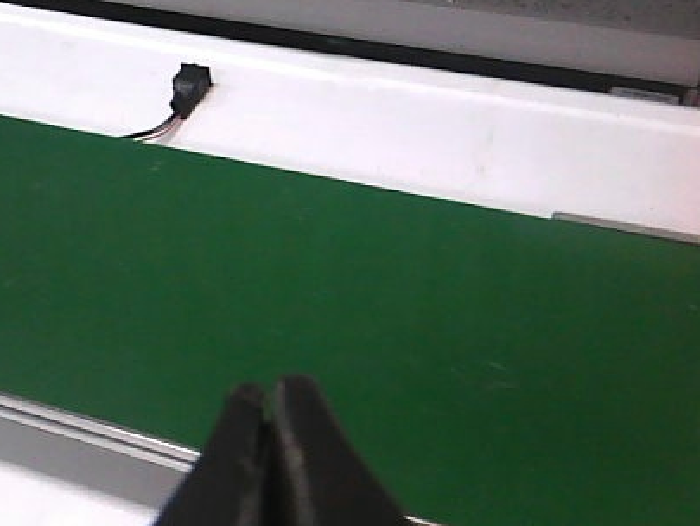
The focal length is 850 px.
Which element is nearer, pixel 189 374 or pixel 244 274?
pixel 189 374

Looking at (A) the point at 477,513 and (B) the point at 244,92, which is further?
(B) the point at 244,92

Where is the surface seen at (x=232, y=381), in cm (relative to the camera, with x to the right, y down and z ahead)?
(-4.6, 4.7, 33.5)

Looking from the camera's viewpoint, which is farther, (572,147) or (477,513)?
(572,147)

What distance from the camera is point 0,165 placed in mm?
414

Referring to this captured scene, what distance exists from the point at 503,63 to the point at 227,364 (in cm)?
30.6

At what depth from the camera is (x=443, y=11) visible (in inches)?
20.79

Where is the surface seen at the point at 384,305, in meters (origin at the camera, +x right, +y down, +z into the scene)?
(0.014, 0.017, 0.357)

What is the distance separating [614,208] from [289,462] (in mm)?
420

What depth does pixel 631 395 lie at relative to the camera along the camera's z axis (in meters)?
0.331

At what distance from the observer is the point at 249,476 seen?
0.088 m

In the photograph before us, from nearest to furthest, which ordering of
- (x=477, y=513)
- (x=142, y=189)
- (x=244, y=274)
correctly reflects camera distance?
(x=477, y=513), (x=244, y=274), (x=142, y=189)

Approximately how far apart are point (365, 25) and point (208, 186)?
0.209 meters

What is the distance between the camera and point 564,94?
0.540 metres

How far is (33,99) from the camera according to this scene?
1.811ft

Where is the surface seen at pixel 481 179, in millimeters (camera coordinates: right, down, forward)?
(75, -48, 497)

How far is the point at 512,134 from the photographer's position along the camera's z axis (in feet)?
1.706

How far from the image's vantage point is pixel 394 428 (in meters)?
0.323

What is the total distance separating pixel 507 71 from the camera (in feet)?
1.809

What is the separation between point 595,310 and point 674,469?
0.224ft

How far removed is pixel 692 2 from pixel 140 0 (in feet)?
1.167

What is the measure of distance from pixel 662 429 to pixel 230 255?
182 mm

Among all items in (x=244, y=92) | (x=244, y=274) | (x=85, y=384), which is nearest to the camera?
(x=85, y=384)
